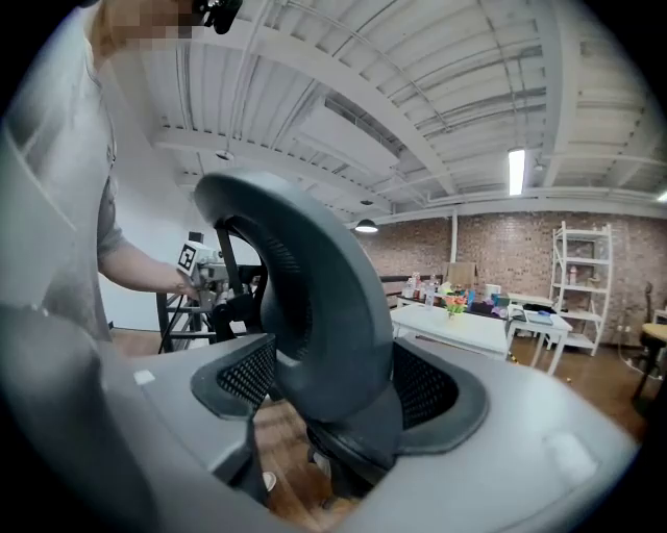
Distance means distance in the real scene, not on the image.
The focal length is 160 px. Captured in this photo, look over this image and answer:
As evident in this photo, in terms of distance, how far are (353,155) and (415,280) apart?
1986mm

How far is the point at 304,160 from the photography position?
2.778 metres

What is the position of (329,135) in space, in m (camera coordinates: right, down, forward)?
(-0.062, -1.627, 1.705)

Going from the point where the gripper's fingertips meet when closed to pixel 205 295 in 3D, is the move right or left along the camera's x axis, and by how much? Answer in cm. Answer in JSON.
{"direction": "left", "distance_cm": 28.9}

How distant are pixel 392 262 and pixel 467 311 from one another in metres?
3.420

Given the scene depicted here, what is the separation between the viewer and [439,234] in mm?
3477

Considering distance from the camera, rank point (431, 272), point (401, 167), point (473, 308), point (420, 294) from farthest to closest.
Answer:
1. point (431, 272)
2. point (401, 167)
3. point (420, 294)
4. point (473, 308)

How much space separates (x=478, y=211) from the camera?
103.54 inches

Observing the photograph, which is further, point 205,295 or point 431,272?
point 431,272

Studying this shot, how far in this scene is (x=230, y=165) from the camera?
282.2cm

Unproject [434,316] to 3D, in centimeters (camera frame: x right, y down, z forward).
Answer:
(75.8, 41.8, 105.3)

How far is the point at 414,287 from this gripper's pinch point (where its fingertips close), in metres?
1.948

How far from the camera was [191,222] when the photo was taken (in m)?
4.253

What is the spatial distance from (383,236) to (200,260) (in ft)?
16.508

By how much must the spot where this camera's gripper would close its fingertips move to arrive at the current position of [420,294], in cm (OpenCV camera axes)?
(102.6, 32.4, 161.4)

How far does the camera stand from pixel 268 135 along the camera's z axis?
2.036 m

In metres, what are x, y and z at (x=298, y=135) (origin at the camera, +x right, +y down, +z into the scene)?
(-0.474, -1.667, 1.721)

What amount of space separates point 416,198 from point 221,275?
4.066 metres

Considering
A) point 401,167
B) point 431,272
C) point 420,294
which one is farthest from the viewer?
point 431,272

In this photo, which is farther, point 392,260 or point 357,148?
point 392,260

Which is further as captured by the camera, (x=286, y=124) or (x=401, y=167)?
(x=401, y=167)

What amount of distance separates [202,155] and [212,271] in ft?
12.703

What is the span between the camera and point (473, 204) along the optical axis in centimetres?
270.6

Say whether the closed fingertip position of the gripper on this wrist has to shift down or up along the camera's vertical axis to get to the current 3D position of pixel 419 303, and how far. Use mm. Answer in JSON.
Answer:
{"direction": "down", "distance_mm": 368}

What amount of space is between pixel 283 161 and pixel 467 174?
3551 mm

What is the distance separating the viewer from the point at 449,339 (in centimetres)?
72.0

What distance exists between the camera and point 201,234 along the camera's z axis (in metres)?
1.519
